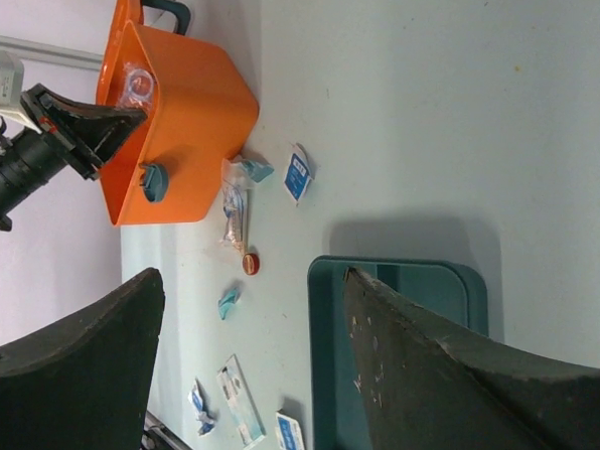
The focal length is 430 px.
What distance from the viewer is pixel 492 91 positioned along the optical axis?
0.986 feet

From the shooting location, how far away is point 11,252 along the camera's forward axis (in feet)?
2.626

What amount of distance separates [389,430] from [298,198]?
344 mm

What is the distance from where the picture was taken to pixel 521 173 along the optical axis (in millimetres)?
288

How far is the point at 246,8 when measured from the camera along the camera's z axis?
51.8cm

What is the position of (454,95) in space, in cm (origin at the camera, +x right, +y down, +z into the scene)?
(10.9, -9.3, 32.1)

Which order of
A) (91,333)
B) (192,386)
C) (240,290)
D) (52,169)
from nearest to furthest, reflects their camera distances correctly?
(91,333) < (52,169) < (240,290) < (192,386)

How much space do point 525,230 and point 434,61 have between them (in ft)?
0.454

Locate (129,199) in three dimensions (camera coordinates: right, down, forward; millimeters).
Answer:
(-203, -30, 496)

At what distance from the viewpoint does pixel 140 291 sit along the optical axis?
0.114m

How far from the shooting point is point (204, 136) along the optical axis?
1.569 feet

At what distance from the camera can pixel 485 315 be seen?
301mm

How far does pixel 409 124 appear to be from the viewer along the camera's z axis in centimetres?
35.0

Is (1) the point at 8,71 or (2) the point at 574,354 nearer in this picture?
(2) the point at 574,354

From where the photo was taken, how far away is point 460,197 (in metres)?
0.320

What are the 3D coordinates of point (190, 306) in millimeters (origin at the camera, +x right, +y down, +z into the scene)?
(-167, 124, 643)

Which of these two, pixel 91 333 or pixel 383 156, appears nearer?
pixel 91 333

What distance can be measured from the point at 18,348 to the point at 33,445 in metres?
0.022

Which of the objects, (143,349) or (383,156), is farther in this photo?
(383,156)

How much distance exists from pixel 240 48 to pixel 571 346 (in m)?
0.453

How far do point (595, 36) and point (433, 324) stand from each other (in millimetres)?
246

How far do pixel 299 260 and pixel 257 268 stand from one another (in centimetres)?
7.5

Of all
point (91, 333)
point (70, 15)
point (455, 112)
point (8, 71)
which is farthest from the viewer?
point (70, 15)
